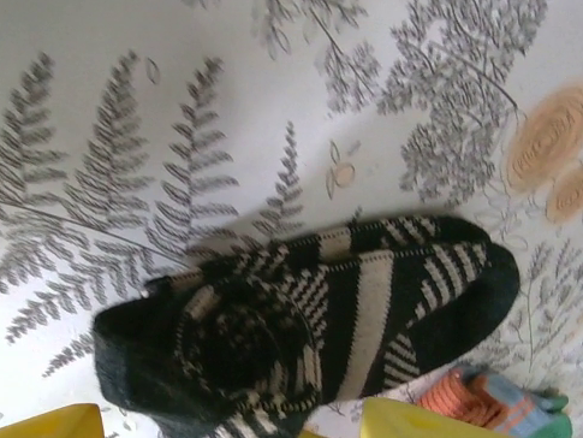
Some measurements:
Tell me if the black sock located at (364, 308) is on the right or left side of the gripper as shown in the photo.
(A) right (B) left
A

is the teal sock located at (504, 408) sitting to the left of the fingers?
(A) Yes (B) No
B

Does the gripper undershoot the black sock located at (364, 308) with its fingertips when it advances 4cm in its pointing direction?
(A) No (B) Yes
B

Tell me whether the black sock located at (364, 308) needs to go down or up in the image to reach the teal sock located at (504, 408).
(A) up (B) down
B

